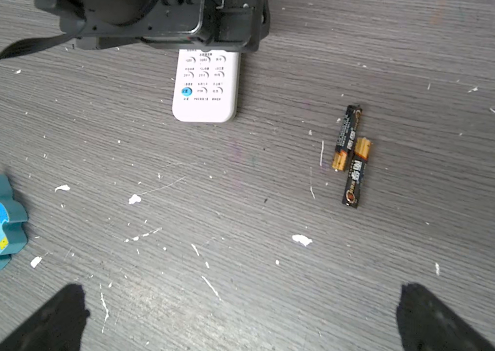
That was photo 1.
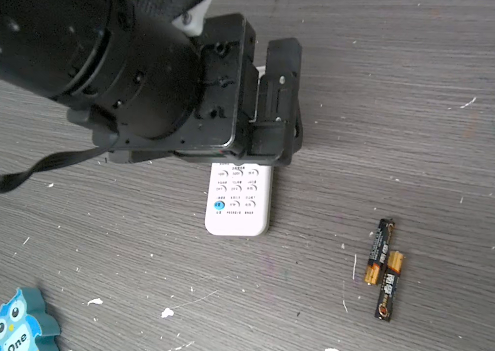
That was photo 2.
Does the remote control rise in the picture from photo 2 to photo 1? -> yes
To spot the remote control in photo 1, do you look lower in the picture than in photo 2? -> no
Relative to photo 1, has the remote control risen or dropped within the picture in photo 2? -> dropped
